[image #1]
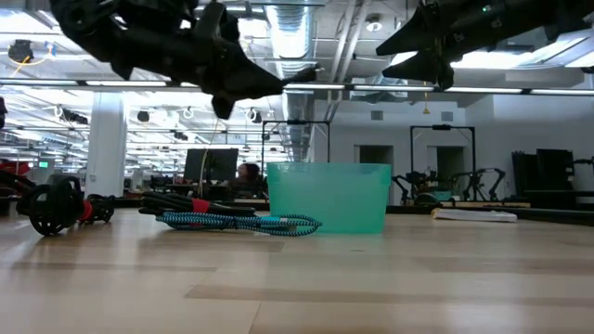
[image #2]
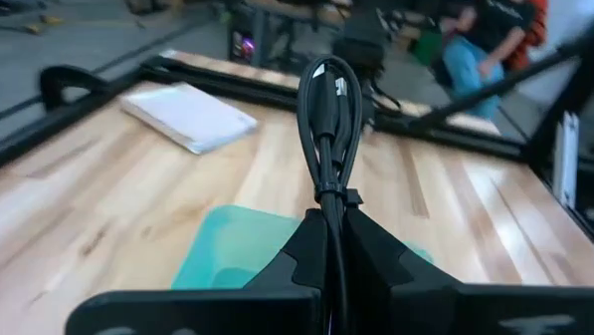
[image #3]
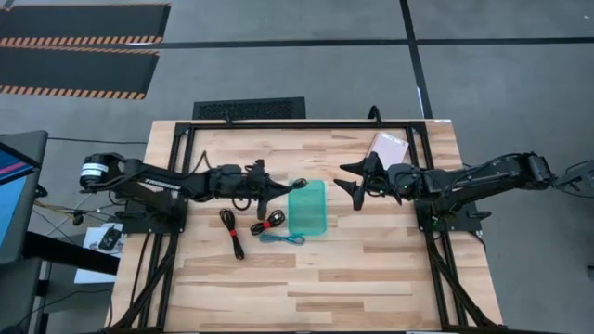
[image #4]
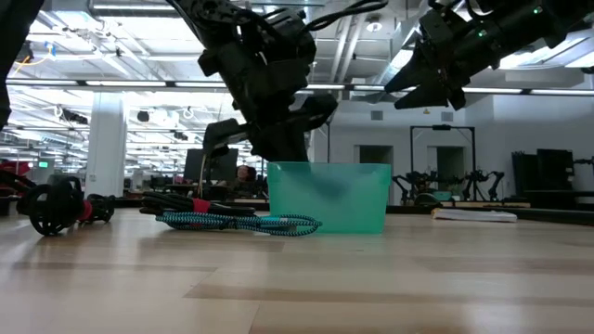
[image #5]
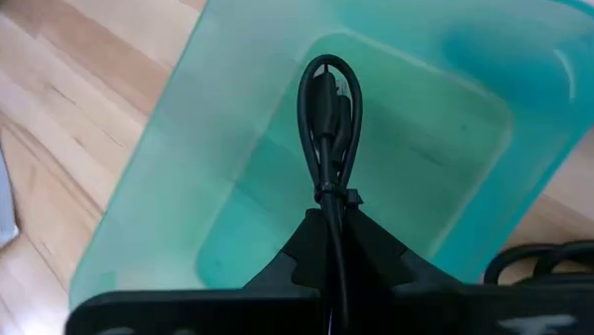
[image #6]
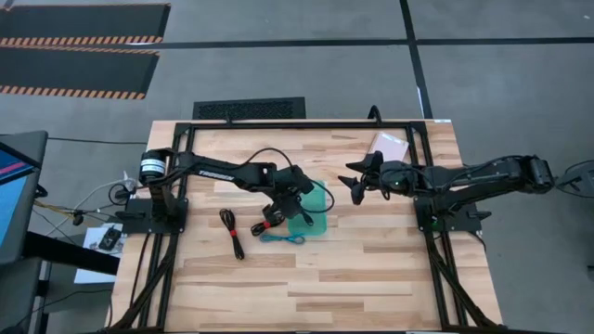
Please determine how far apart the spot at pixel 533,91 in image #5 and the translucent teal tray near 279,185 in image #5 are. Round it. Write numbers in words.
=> thirteen centimetres
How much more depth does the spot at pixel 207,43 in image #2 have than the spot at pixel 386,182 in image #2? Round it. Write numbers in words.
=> two hundred eighty-three centimetres
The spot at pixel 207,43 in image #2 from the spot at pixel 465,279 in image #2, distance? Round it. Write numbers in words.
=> three hundred forty-four centimetres
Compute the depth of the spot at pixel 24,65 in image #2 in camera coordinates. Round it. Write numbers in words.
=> two hundred twenty-eight centimetres
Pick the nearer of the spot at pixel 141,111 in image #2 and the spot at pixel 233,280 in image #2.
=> the spot at pixel 233,280 in image #2
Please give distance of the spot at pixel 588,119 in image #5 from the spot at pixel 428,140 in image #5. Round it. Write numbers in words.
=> six centimetres
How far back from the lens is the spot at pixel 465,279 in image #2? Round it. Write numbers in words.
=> thirty-four centimetres
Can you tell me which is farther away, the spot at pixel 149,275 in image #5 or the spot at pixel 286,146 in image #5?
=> the spot at pixel 149,275 in image #5
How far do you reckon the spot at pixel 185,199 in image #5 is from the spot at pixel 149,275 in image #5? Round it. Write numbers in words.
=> six centimetres
